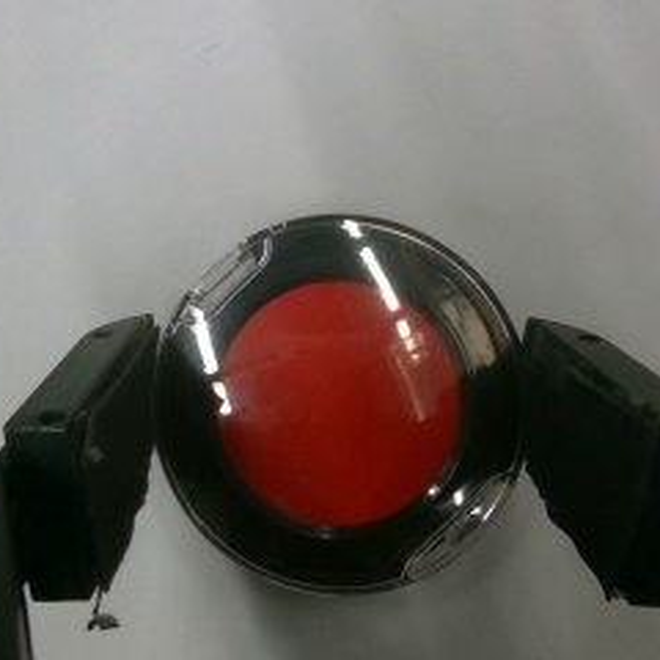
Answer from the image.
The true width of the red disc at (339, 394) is 0.03 meters.
